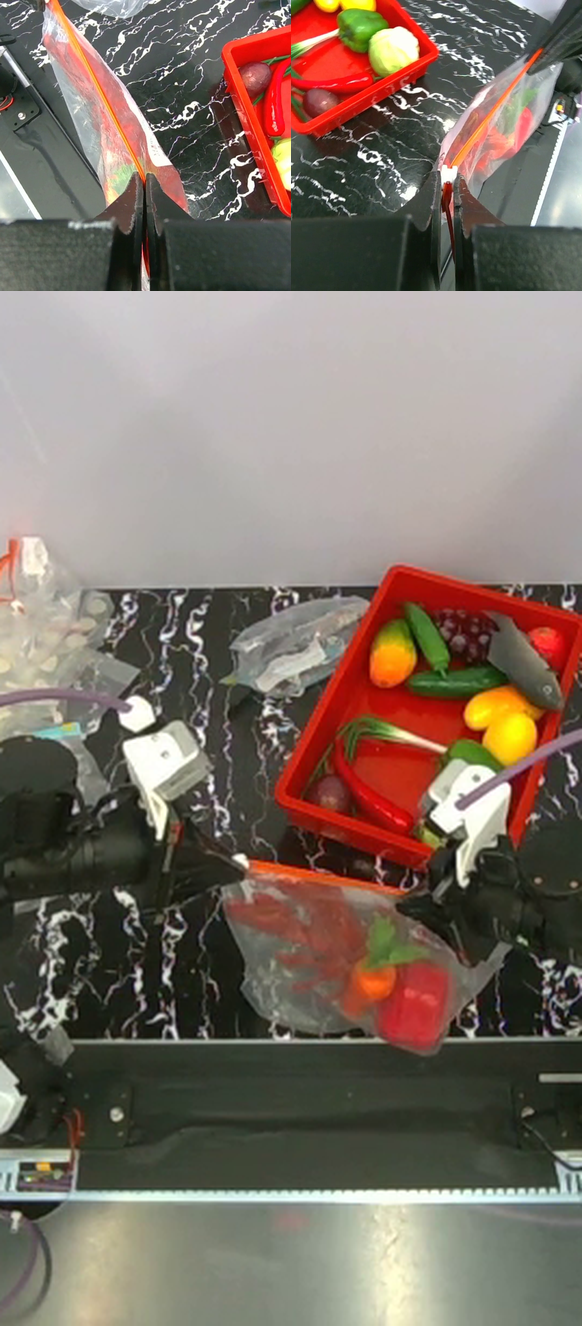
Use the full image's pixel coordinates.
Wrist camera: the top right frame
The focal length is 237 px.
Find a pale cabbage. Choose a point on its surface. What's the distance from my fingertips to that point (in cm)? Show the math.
Where the fingertips would meet: pixel (448, 178), depth ≈ 14.9 cm
Pale cabbage: pixel (394, 48), depth ≈ 42.3 cm
Forward = object depth - fingertip depth = 42.3 - 14.9 = 27.4 cm
Right of the fingertips ≈ -10.0 cm
Down from the fingertips ≈ -19.7 cm
Straight-line distance = √(forward² + right² + down²) = √(27.4² + (-10.0)² + (-19.7)²) = 35.2 cm
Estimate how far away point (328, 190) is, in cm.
41.3
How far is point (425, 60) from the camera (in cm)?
44.5
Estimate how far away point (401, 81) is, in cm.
47.5
